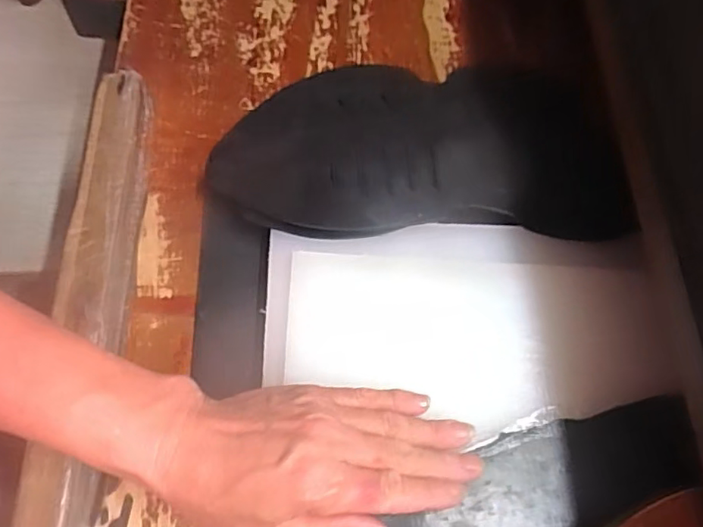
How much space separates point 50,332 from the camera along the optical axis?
12.09 inches

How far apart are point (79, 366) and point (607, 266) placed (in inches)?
13.39

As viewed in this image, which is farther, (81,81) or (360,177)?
(81,81)

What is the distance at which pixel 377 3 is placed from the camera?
0.518 metres

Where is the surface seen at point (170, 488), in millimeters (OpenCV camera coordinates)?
(-91, 113, 285)

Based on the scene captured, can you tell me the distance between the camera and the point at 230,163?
41.1 centimetres

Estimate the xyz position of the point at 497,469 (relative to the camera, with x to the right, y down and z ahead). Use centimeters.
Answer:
(8.6, 12.1, 33.3)

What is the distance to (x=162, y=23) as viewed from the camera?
1.604 ft

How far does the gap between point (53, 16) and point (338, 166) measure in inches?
22.98

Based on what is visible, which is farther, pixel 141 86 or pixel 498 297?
pixel 141 86

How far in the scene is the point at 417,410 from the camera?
0.335m

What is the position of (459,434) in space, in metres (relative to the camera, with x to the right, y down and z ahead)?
(0.064, 0.101, 0.335)

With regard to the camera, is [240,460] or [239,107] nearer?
[240,460]

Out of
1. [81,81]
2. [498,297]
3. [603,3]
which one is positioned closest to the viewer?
[498,297]

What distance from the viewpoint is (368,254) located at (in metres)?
0.384

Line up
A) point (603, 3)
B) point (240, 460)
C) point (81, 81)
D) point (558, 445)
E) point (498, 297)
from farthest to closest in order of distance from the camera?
1. point (81, 81)
2. point (603, 3)
3. point (498, 297)
4. point (558, 445)
5. point (240, 460)

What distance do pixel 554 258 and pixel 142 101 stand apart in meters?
0.334

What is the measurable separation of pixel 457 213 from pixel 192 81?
246 mm

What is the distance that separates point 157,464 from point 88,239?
6.95 inches

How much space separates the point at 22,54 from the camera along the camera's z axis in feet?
2.378

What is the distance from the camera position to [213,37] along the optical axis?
1.602 feet

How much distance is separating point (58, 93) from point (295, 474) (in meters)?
0.618

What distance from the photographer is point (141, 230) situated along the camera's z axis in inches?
16.48
